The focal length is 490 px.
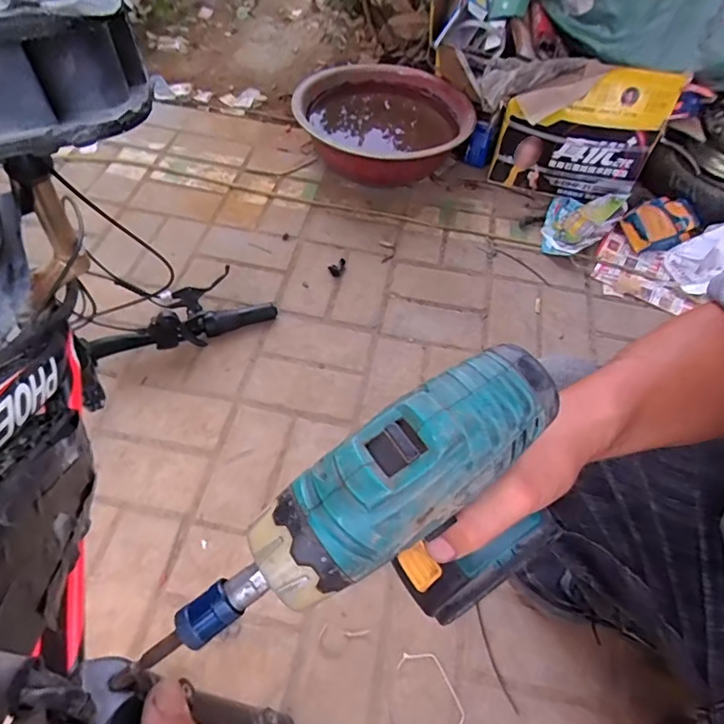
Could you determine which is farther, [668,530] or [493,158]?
[493,158]

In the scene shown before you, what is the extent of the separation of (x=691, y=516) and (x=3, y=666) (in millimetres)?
424

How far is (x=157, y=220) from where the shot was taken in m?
1.025

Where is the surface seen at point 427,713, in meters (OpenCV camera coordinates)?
(0.078, 0.422, 0.586)

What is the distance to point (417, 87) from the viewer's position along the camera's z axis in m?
1.158

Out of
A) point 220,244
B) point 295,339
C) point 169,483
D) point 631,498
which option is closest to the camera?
point 631,498

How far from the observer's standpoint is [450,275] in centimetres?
98.5

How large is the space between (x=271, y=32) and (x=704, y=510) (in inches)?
66.03

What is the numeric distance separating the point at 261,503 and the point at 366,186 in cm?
73.3

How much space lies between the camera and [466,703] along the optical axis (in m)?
0.595

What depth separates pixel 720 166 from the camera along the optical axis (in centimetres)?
108.3

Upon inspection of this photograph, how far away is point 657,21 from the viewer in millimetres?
1005

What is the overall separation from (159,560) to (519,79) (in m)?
1.096

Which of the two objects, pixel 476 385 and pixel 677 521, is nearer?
pixel 476 385

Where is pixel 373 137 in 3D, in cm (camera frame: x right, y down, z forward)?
(3.8, -74.0, 161.1)

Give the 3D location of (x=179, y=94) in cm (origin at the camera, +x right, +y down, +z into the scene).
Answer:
(-49.3, -72.2, 131.7)

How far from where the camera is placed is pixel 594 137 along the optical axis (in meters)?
1.006

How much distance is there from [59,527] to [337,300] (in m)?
0.648

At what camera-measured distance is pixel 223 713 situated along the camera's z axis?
0.828ft

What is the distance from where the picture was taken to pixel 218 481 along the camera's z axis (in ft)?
2.415

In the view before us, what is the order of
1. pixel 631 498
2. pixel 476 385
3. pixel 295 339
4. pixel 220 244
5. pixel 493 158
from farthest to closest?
1. pixel 493 158
2. pixel 220 244
3. pixel 295 339
4. pixel 631 498
5. pixel 476 385

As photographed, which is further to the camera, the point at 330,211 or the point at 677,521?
the point at 330,211

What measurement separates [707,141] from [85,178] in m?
1.347
